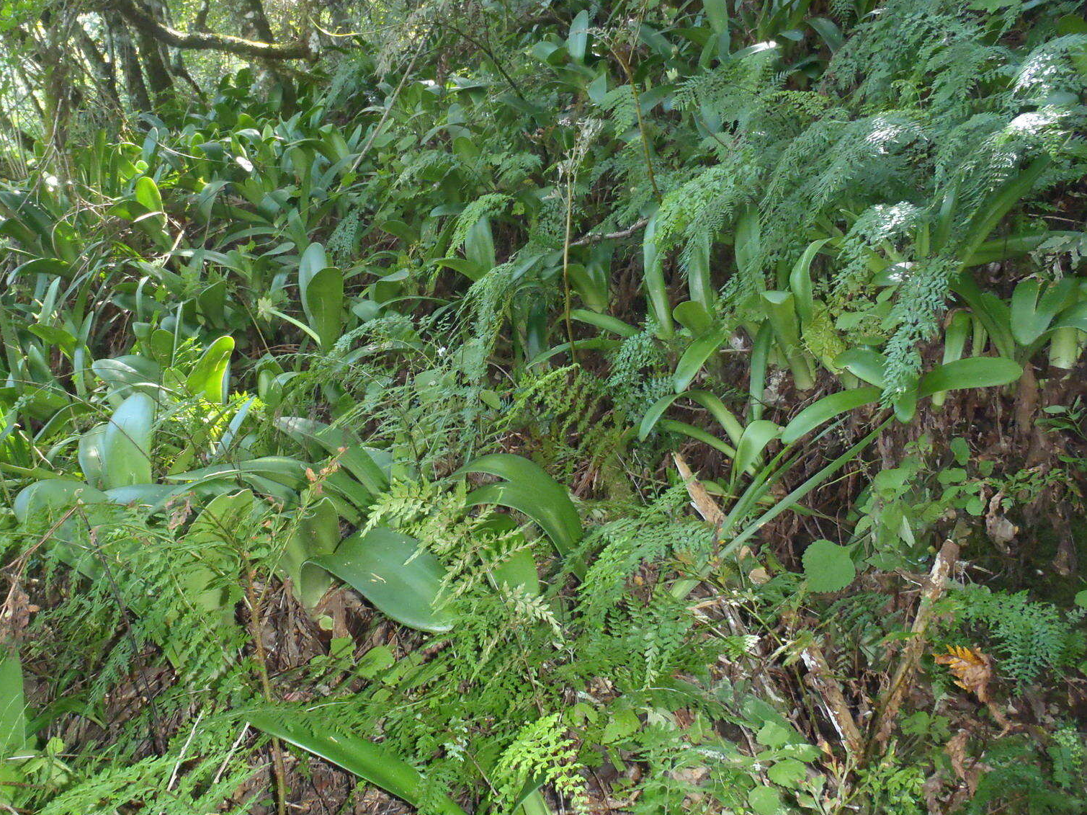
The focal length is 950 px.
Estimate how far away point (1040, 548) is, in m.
1.816
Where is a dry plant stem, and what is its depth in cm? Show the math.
Position in the image: (813, 647)
Endpoints: (675, 454), (862, 751)
Size in the image = √((862 − 675)² + (751 − 454)²) = 351 px
Actual size ≈ 57.9 cm
Distance from the camera = focal length × actual size ÷ size in the image = 950 × 57.9 ÷ 351 = 156.7 cm
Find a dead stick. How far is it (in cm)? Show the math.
Position in the image: (913, 647)
Endpoints: (874, 751), (950, 540)
Size in the image = √((950 − 874)² + (751 − 540)²) = 224 px
Actual size ≈ 36.4 cm
Distance from the camera = focal length × actual size ÷ size in the image = 950 × 36.4 ÷ 224 = 154.4 cm
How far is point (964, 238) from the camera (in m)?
1.936
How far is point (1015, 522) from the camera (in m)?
1.850
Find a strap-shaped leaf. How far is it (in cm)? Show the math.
Position in the image: (392, 576)
Endpoints: (341, 542), (451, 616)
Size in the image = √((451 − 341)² + (616 − 542)²) = 133 px
Actual size ≈ 22.9 cm
Distance from the camera = focal length × actual size ÷ size in the image = 950 × 22.9 ÷ 133 = 163.6 cm
